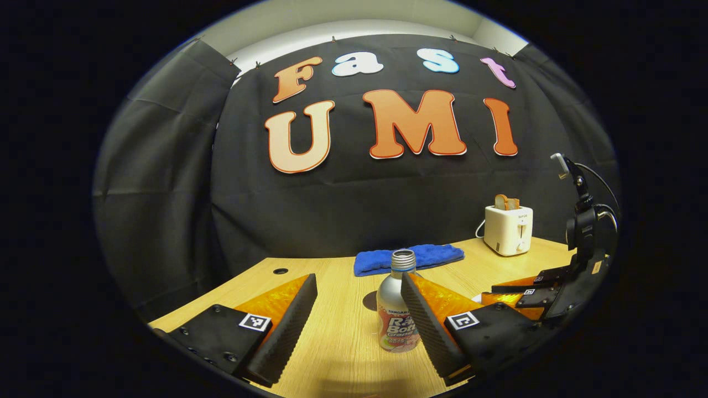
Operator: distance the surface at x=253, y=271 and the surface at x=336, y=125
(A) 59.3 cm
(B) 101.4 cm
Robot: (A)
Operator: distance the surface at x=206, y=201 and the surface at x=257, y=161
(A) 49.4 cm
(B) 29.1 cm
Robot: (B)
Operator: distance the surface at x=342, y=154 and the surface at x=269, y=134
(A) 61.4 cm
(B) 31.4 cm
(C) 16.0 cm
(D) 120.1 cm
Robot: (B)
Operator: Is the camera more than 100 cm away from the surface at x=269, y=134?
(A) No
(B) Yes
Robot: (A)
